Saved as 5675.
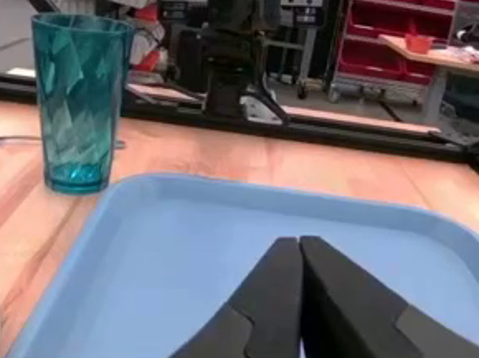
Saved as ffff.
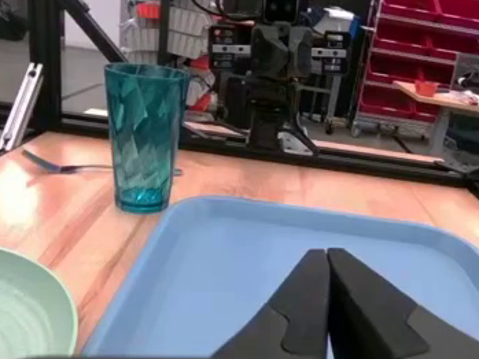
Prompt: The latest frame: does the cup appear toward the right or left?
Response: left

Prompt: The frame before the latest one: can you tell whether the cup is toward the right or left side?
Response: left

